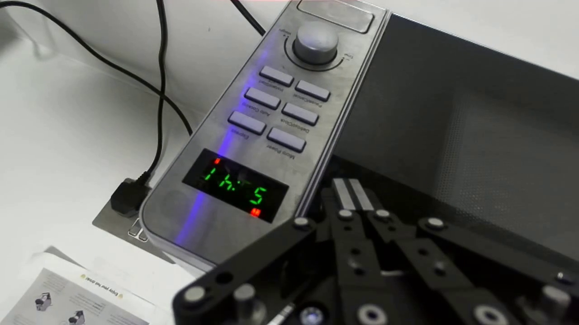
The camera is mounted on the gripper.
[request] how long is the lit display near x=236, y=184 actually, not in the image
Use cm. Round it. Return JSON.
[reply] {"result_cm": 6}
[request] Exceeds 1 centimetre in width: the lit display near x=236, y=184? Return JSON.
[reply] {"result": true}
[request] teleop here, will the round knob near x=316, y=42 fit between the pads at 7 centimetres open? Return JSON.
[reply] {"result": true}
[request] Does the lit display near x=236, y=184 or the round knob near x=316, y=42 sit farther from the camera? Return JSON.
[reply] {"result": "round knob"}
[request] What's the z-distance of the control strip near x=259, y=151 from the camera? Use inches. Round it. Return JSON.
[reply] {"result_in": 7}
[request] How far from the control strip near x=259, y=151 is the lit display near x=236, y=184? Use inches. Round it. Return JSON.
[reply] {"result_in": 1}
